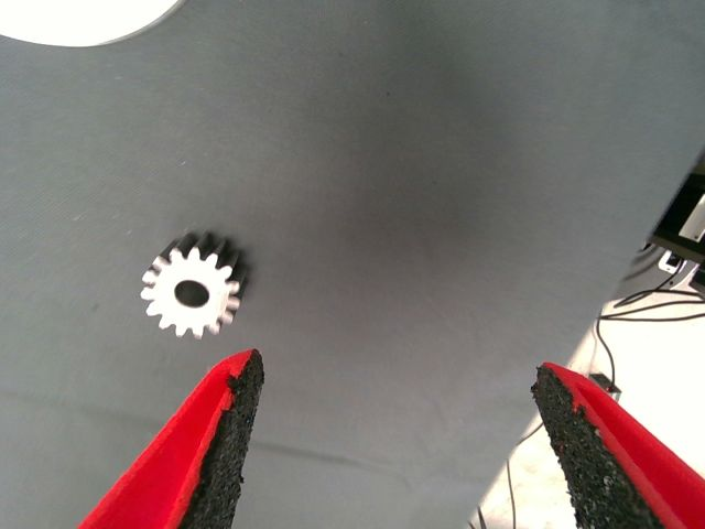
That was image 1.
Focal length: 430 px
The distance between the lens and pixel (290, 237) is 20.5 centimeters.
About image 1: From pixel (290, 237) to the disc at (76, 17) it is 11.6 centimeters.
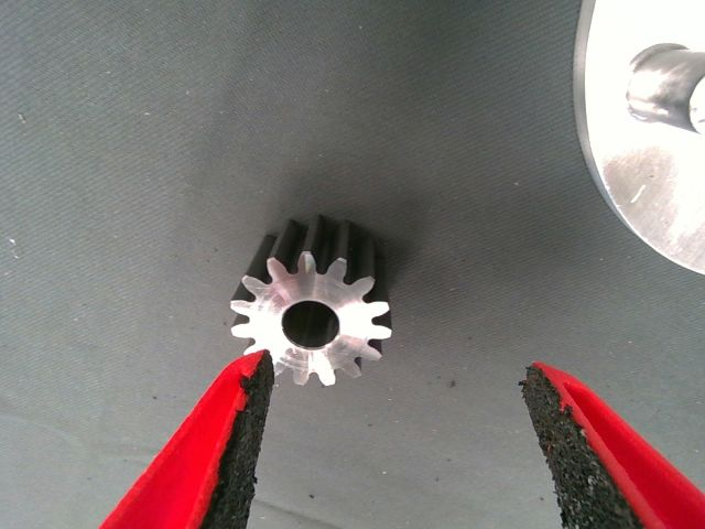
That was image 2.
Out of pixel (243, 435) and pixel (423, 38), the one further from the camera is pixel (423, 38).
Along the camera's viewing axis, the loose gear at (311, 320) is 11.6 centimeters out.
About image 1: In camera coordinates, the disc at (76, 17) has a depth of 15.7 centimeters.
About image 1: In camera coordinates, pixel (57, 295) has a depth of 20.3 centimeters.
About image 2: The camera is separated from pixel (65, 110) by 10.7 centimeters.
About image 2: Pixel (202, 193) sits 11.7 centimeters from the camera.
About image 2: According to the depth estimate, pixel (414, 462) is 16.9 centimeters from the camera.
